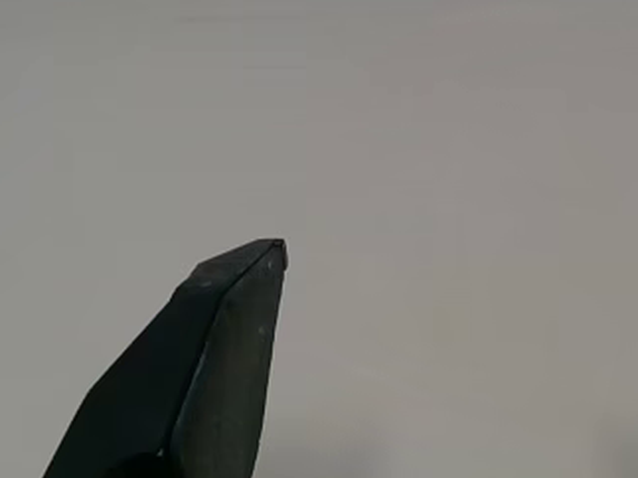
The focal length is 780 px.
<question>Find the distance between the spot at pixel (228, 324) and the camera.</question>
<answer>Roughly 0.098 metres.</answer>
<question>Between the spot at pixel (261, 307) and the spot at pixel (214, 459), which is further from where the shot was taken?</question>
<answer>Farther: the spot at pixel (261, 307)</answer>
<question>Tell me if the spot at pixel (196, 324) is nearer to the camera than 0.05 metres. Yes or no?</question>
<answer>no</answer>
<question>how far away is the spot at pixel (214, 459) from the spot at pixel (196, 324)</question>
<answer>Somewhere around 0.015 metres.</answer>
